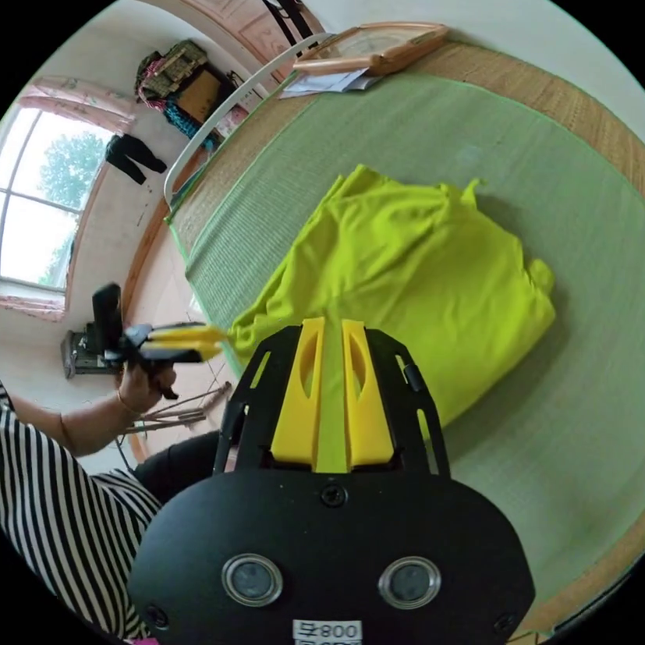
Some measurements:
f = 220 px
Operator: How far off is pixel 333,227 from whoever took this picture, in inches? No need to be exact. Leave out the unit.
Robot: 10
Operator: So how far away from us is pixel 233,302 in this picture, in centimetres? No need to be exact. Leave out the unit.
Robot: 35
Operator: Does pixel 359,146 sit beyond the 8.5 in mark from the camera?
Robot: Yes
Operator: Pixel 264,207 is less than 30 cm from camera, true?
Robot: No
